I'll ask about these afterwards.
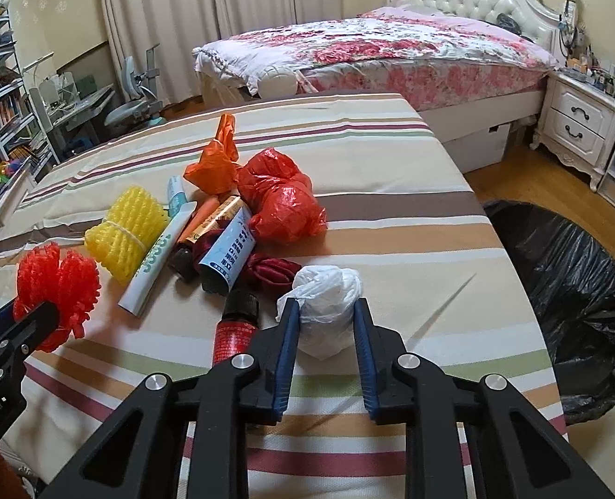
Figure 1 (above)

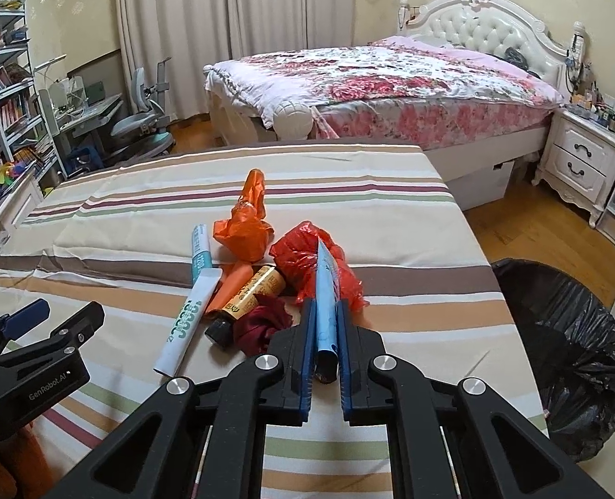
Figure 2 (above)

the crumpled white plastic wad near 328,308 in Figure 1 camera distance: 0.12 metres
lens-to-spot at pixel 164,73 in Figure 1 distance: 2.17 metres
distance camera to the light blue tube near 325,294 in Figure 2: 0.12 metres
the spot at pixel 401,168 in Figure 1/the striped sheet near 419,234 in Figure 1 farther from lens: The spot at pixel 401,168 in Figure 1
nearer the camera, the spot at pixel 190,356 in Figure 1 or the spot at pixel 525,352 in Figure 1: The spot at pixel 525,352 in Figure 1
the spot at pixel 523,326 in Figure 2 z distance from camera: 0.31 metres
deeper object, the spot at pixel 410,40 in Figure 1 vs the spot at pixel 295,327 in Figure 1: The spot at pixel 410,40 in Figure 1
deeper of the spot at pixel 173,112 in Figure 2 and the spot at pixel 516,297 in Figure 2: The spot at pixel 173,112 in Figure 2
